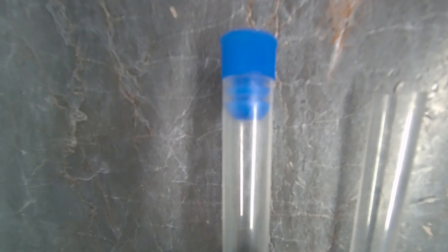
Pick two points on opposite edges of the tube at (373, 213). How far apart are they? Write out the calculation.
Real span: about 1.8 cm
Edges: (356, 209), (399, 219)
Apparent span = sqrt((399 - 356)^2 + (219 - 209)^2) = 44 px
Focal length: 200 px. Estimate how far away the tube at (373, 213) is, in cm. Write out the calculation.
Depth = focal length * real span / apparent span = 200 * 1.8 / 44 = 8.2 cm
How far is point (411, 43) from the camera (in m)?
0.07
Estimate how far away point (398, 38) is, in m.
0.07
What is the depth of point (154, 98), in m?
0.09
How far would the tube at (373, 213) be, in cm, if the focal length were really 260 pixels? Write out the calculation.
Depth = focal length * real span / apparent span = 260 * 1.8 / 44 = 10.6 cm
